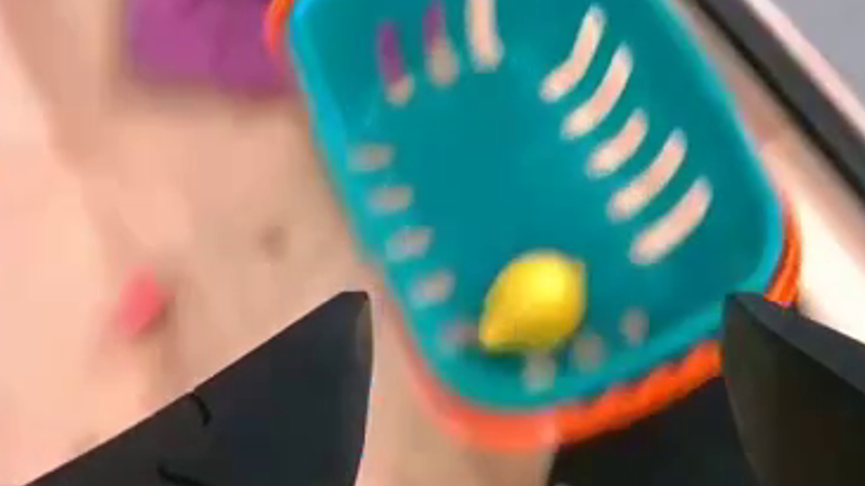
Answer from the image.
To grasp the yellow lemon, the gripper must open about 0.047 m.
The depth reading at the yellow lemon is 0.368 m.
